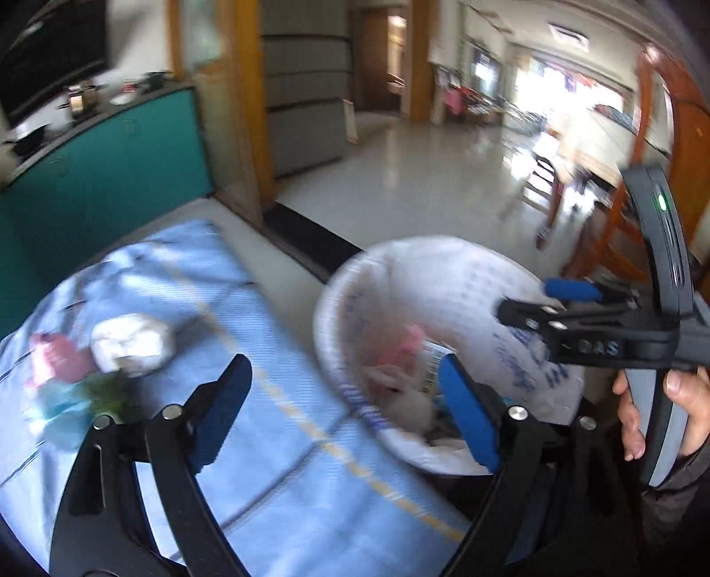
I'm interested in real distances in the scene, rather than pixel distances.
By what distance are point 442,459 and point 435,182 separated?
1863mm

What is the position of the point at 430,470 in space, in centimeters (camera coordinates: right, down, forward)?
(5.7, 12.3, 14.5)

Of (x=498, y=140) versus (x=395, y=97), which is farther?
(x=395, y=97)

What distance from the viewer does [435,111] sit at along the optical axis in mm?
3226

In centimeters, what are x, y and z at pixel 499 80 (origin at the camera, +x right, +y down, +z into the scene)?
(323.3, -425.4, 375.0)

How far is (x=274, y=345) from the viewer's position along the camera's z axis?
8.30 inches

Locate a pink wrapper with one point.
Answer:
(55, 358)

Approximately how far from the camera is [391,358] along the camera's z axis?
35.1cm

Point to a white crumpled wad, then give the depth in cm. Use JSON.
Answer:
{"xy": [133, 344], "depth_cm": 16.3}

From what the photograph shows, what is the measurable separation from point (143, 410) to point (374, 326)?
0.281m

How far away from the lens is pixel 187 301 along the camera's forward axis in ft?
0.798

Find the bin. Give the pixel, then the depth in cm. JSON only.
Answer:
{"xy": [444, 283], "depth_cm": 36.3}

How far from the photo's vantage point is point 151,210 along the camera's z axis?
128.8 cm

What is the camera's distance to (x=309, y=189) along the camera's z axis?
157.8cm

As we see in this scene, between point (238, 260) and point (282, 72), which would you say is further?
point (282, 72)

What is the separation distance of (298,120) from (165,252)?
1573mm

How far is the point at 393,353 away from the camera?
0.356 metres

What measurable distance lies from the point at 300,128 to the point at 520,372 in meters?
1.770

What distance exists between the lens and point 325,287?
0.969 m
